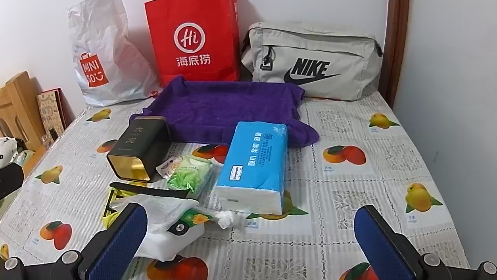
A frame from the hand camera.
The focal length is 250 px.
**Suppose the image is a map with north at the bottom. Is the white sponge north of the blue tissue pack?**
Yes

**In a horizontally flipped, selfie-style version of this photo, is the white sponge on the right or left?**
Right

**Suppose a robot must pull the white sponge, not push it, so it ends up further off-centre in the image. Which side of the white sponge should the gripper hold, left or right?**
Left

**For a loop over y counting up from 0 in top-left-origin pixel coordinates, which is reached first, the white sponge or the blue tissue pack?**
The blue tissue pack

